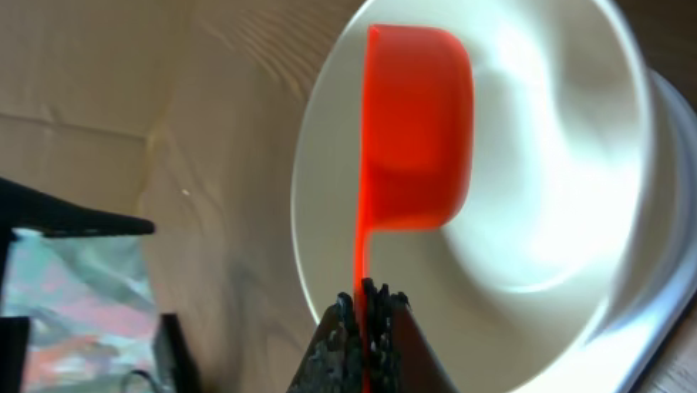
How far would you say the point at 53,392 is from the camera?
3.694 feet

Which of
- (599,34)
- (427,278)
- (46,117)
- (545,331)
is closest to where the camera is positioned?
(599,34)

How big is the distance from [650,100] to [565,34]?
0.072m

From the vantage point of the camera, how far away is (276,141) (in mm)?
488

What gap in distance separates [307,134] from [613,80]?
13.9cm

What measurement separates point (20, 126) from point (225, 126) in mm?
461

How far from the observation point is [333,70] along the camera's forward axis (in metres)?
0.227

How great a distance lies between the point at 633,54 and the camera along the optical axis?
0.109m

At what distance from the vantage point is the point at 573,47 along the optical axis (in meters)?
0.171

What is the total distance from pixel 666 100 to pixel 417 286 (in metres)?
0.133

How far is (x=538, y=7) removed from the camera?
0.161 metres

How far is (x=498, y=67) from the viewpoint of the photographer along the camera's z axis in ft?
0.695

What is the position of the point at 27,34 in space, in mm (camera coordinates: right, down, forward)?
(-528, -266, 746)

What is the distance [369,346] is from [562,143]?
0.485 ft

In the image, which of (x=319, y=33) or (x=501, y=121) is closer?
(x=501, y=121)

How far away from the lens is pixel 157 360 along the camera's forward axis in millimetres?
664

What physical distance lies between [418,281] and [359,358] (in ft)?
0.531

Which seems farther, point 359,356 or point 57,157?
point 57,157

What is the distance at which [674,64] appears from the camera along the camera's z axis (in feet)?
0.633

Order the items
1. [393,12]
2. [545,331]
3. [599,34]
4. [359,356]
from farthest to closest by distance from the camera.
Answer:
[393,12] → [545,331] → [599,34] → [359,356]

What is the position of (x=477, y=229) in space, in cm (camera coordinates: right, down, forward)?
(6.1, 1.6, 22.0)

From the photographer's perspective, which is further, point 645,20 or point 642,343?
point 645,20

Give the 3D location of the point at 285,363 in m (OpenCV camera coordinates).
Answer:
(-0.057, 0.151, 0.426)
